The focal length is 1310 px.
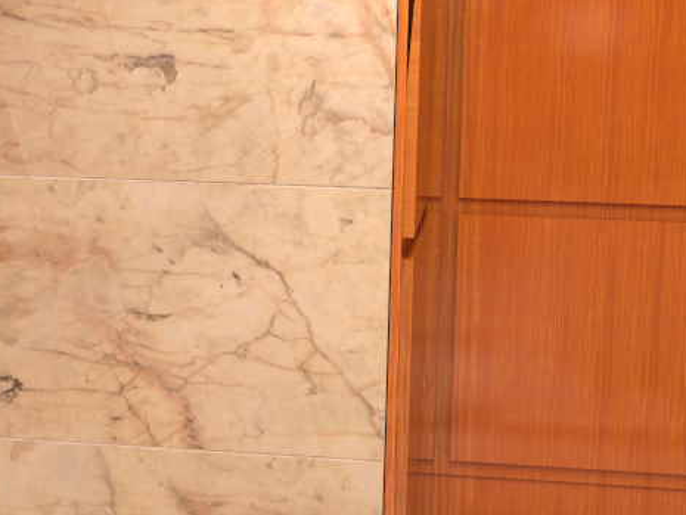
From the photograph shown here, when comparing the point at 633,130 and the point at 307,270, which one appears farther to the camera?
the point at 633,130

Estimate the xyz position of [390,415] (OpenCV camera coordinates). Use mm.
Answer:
(102, 343, 2900)

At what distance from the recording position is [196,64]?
2830mm

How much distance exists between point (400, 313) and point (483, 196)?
1.10 metres

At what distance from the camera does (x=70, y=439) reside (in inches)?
117

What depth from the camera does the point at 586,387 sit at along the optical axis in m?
3.97

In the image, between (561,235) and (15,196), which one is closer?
(15,196)

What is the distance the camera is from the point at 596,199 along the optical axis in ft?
12.8

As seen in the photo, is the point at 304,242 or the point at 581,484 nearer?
the point at 304,242

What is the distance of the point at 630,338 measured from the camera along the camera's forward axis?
3.94 metres

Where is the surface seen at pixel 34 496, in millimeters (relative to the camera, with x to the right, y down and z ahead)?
(-701, 541, 2995)

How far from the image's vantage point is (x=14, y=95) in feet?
9.44

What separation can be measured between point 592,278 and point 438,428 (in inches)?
25.7

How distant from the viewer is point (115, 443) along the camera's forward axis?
9.71 ft

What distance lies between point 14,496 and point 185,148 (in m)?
0.89

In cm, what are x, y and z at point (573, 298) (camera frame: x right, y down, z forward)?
(68, 12, 394)

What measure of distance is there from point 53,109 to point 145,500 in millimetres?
900

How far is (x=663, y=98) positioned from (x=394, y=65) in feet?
4.38

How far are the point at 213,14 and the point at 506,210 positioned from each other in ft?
4.67

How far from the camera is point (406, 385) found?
2926mm

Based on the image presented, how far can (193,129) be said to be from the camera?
2850 millimetres
